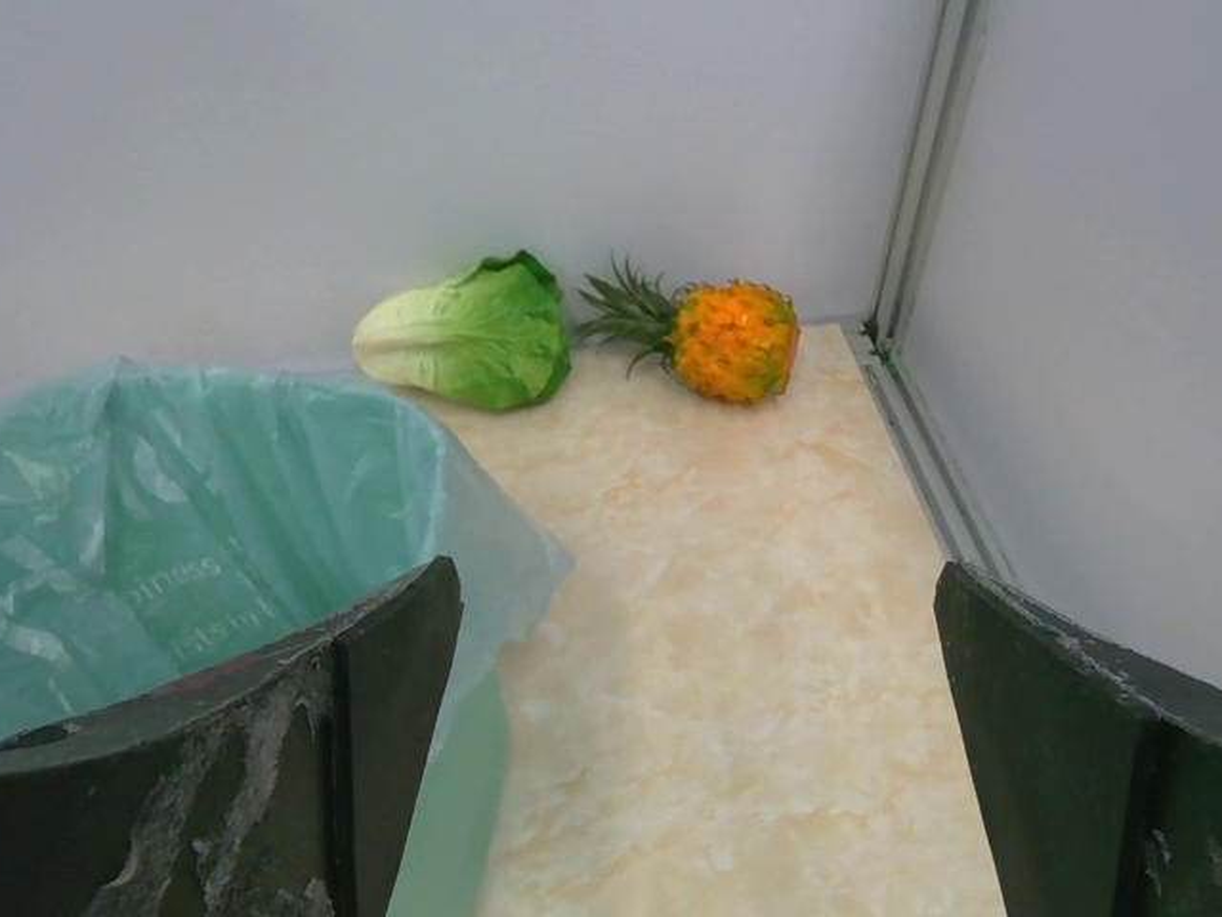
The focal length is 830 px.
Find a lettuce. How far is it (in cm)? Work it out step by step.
Location: (463, 339)
Opposite edges: (361, 368), (563, 318)
Size in the image = √((563 - 361)² + (368 - 318)²) = 208 px
Real size ≈ 17.2 cm
Depth = focal length × real size / size in the image = 830 × 17.2 / 208 = 68.6 cm
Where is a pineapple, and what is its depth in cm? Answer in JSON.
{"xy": [720, 329], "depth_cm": 66.3}
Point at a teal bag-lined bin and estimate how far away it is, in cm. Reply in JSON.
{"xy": [159, 511], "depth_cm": 37.9}
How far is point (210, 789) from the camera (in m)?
0.074
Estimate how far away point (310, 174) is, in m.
0.622
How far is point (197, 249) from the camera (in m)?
0.644
